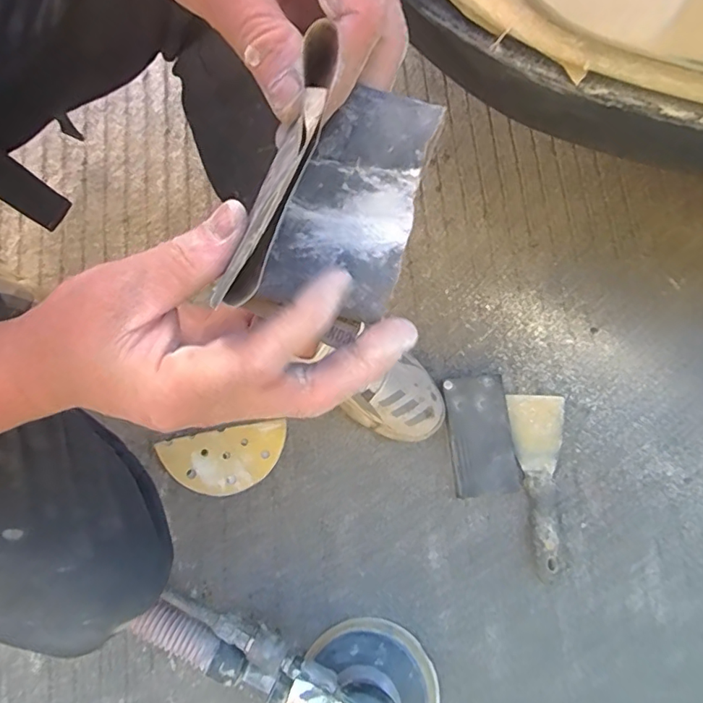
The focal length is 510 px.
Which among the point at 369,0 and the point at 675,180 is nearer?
the point at 369,0

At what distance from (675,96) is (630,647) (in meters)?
0.529

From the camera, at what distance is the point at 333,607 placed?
544mm

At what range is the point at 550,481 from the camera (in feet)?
1.839

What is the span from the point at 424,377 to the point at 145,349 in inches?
16.29

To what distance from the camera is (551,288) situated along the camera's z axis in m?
0.624

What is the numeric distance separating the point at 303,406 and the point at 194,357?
0.150 ft

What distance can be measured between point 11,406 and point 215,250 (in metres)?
0.116

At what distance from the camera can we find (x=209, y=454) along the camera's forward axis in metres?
0.568

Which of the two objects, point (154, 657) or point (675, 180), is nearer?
point (154, 657)

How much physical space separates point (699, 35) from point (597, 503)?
1.544ft

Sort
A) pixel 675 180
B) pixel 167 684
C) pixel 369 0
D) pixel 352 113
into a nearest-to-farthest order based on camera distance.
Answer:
pixel 369 0
pixel 352 113
pixel 167 684
pixel 675 180

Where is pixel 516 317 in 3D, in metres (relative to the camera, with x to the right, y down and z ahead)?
(0.199, -0.040, 0.616)

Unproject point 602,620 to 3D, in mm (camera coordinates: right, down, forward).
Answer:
(266, 285, 543)

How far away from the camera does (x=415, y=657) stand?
1.703ft

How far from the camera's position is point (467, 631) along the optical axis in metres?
0.539

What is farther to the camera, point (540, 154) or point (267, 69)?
point (540, 154)

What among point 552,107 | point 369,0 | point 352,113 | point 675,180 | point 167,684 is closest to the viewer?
point 369,0

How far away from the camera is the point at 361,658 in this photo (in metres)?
0.507

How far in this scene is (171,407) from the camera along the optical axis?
0.609 ft

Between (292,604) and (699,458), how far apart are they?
0.479 m

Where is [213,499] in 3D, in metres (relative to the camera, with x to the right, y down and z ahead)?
(-0.152, 0.163, 0.565)

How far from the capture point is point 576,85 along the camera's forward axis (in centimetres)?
30.2
